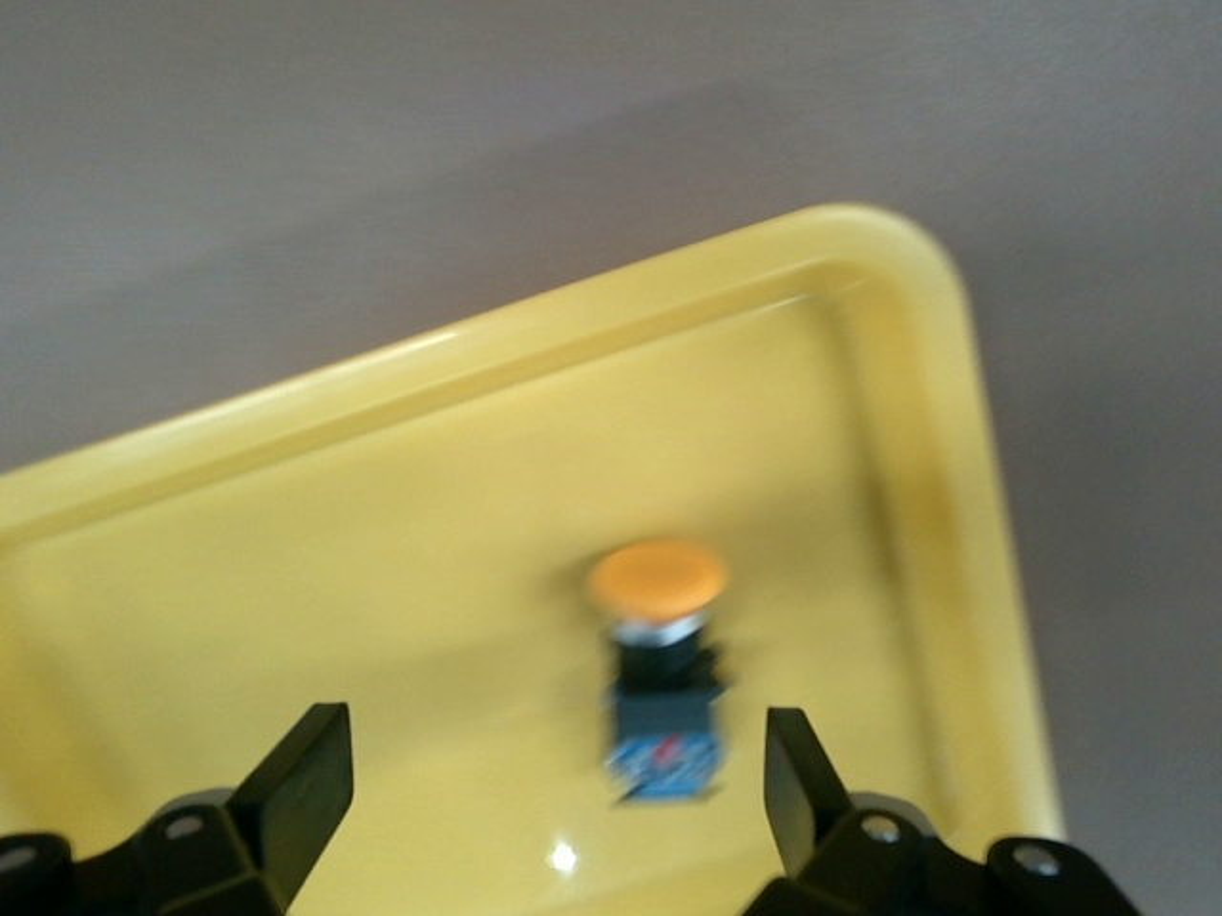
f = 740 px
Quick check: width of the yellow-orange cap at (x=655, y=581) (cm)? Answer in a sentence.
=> The breadth of the yellow-orange cap at (x=655, y=581) is about 4.2 cm.
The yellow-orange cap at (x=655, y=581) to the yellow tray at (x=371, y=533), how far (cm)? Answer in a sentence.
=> Measured point to point, the yellow-orange cap at (x=655, y=581) and the yellow tray at (x=371, y=533) are 9.3 cm apart.
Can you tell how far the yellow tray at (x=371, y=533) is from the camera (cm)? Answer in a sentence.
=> The yellow tray at (x=371, y=533) has a depth from the camera of 23.8 cm.
